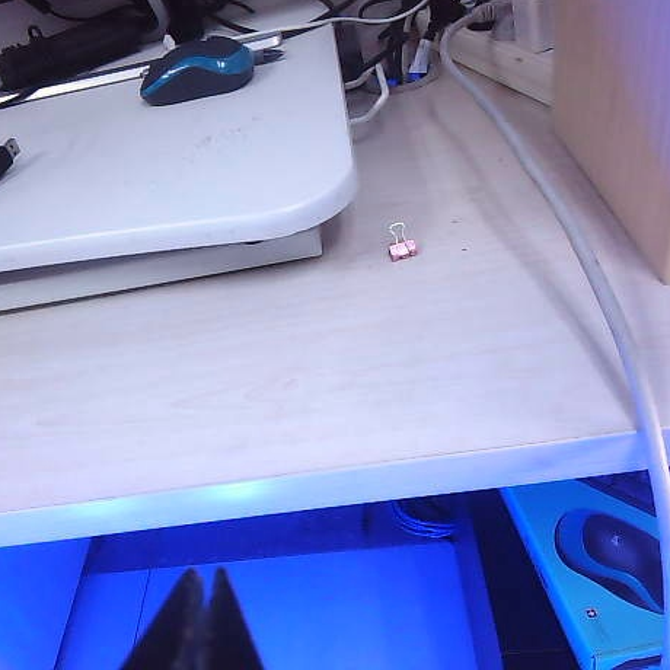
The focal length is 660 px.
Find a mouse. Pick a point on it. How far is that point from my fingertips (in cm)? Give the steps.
Where the fingertips would meet: pixel (210, 576), depth ≈ 9.6 cm
Mouse: pixel (210, 66), depth ≈ 52.8 cm
Forward = object depth - fingertip depth = 52.8 - 9.6 = 43.2 cm
Right of the fingertips ≈ -4.0 cm
Down from the fingertips ≈ -23.8 cm
Distance = √(forward² + right² + down²) = √(43.2² + (-4.0)² + (-23.8)²) = 49.5 cm
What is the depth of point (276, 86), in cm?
52.5
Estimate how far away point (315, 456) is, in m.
0.295
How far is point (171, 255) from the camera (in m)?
0.402
